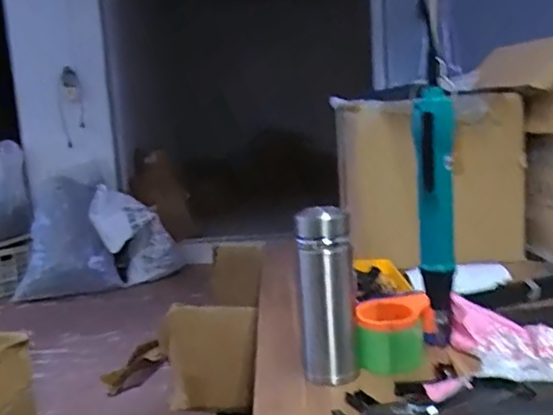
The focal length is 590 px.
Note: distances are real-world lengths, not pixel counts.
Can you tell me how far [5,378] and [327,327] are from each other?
379mm

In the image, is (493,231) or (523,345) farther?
(493,231)

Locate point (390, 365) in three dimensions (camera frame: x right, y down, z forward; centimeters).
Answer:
(14.6, 20.1, 75.6)

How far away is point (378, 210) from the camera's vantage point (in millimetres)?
1263

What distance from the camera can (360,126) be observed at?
3.666 ft

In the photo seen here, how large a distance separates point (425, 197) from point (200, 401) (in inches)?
43.59

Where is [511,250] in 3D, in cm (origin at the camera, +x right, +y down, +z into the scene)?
(47.2, 8.6, 119.3)

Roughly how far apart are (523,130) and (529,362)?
23.33 inches

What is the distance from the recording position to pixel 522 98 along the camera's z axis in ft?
3.674

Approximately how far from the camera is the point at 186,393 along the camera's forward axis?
4.949 feet

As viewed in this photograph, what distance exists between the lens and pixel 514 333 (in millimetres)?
757

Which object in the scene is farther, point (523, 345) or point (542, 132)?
point (542, 132)

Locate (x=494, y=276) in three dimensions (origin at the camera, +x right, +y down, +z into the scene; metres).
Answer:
(0.379, 0.120, 1.031)

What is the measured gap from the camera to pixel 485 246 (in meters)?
1.204

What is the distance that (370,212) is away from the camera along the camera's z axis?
1.263 metres

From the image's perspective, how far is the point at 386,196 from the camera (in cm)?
124.8

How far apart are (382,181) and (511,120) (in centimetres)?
27.2

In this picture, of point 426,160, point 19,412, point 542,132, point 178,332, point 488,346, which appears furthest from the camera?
point 178,332

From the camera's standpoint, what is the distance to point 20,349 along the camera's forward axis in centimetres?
70.3

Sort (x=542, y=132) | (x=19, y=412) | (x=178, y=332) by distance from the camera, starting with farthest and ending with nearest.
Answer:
(x=178, y=332), (x=542, y=132), (x=19, y=412)

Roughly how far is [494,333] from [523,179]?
0.495 m

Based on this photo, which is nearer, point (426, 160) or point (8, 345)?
point (426, 160)

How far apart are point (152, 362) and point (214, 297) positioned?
0.258 meters
